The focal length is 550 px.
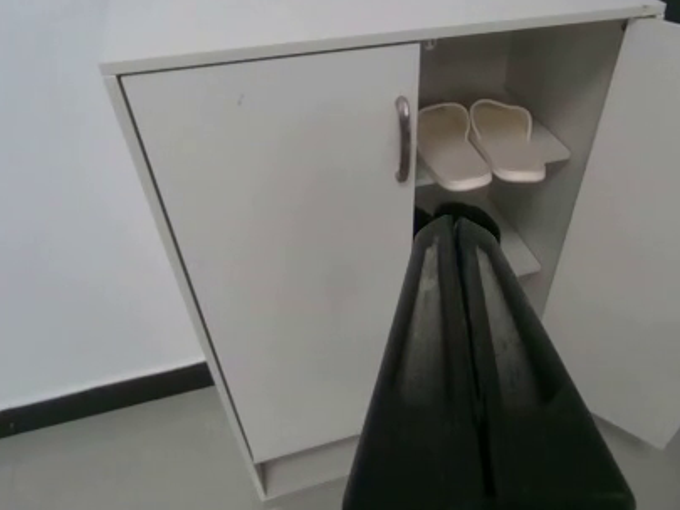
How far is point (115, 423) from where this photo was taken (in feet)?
3.674

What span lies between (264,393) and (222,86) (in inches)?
17.32

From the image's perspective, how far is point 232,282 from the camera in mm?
613

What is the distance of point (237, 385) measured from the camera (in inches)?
28.73

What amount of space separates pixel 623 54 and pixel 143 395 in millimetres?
1022

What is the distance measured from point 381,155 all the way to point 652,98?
31.0 cm

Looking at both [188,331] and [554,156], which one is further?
[188,331]

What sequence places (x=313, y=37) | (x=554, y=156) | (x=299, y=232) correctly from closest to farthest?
(x=313, y=37) < (x=299, y=232) < (x=554, y=156)

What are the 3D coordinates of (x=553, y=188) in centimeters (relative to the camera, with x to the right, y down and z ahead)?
(31.6, -9.9, 78.5)

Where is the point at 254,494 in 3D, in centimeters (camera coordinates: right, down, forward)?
(-15.2, 43.1, 101.3)

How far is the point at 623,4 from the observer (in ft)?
1.700

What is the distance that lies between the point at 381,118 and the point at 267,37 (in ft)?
0.417

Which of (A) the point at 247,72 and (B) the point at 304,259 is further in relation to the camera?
(B) the point at 304,259

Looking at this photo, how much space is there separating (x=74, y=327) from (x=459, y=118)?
28.82 inches

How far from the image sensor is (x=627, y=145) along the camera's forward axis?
24.31 inches

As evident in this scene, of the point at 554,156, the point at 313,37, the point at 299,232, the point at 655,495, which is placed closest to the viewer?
the point at 313,37

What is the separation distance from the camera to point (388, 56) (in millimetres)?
490

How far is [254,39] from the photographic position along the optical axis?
1.512 feet

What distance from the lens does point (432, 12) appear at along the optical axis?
1.656 feet

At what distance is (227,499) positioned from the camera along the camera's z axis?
1.012 meters

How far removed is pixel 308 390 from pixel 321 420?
9.0 centimetres

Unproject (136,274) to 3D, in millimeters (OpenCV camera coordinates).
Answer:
(-329, 32, 950)
